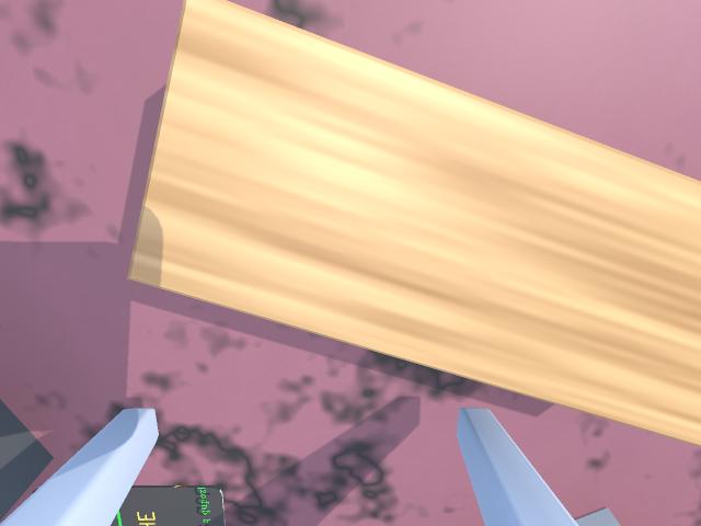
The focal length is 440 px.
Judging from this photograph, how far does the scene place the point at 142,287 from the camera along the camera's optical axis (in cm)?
10.8

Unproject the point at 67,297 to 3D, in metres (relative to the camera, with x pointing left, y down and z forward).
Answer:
(0.070, 0.009, 0.108)

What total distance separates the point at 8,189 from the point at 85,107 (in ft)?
0.089

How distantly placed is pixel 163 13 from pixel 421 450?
4.93 inches

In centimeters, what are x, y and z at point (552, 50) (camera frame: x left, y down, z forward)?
(-4.3, -4.6, 9.4)

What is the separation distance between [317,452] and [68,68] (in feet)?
0.367

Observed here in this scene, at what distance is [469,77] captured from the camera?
9.5 centimetres

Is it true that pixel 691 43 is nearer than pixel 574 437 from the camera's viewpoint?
Yes

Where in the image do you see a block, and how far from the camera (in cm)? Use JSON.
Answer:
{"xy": [421, 223], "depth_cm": 7.2}

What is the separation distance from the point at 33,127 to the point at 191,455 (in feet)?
0.301

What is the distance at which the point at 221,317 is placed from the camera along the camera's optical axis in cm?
11.1

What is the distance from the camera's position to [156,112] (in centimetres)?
9.6

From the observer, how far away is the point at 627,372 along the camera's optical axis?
0.269 ft

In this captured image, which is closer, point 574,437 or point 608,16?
point 608,16

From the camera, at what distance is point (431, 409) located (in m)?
0.121

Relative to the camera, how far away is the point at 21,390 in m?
0.116

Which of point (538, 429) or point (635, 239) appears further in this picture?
point (538, 429)

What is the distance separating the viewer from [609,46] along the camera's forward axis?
0.094 m
